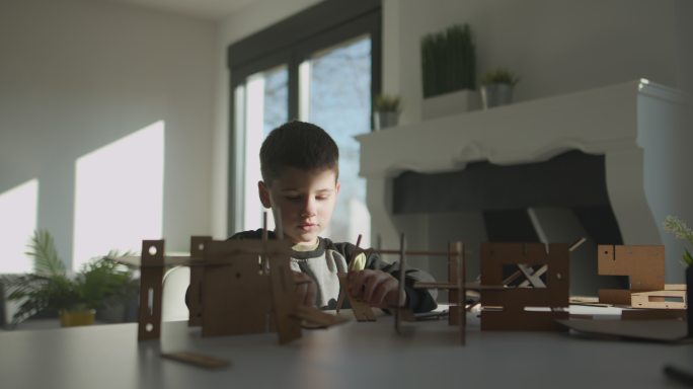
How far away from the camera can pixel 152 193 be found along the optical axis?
5094 millimetres

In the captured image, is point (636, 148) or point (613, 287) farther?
point (613, 287)

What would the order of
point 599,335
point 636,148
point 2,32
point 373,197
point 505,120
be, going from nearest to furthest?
point 599,335
point 636,148
point 505,120
point 373,197
point 2,32

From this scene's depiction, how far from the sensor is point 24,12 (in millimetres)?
4633

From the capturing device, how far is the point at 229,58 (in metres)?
5.23

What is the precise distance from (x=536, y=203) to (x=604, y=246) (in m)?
1.44

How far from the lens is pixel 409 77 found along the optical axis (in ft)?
11.2

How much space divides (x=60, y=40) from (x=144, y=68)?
2.01 ft

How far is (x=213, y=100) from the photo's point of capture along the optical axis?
5.45 m

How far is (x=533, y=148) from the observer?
2.38 metres

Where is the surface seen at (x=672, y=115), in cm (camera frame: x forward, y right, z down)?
(220, 106, -26)

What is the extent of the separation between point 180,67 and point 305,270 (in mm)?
4421

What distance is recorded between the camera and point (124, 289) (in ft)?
10.4

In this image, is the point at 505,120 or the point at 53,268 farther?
the point at 53,268

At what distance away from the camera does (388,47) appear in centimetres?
372

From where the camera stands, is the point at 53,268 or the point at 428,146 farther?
the point at 53,268

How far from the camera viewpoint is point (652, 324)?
31.7 inches

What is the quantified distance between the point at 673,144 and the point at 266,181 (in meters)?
1.55

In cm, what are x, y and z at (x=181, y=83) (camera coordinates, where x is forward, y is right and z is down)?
(528, -129, -87)

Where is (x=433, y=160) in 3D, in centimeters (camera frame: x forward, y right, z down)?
(278, 36, -14)

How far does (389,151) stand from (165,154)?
2.67m

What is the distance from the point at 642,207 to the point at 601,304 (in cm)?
112

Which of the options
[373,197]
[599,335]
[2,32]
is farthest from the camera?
[2,32]
